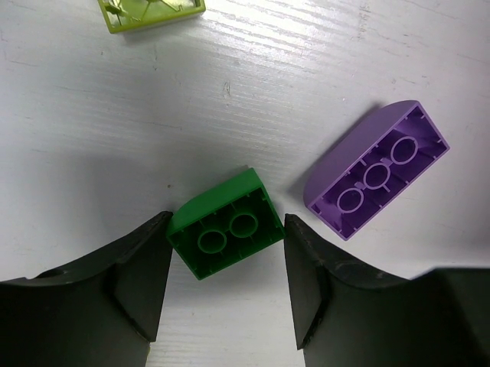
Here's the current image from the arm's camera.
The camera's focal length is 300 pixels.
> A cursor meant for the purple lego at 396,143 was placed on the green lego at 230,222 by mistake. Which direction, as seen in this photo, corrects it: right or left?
right
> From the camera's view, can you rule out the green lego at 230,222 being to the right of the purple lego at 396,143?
yes
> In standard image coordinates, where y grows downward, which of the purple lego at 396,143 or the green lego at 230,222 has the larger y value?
the green lego
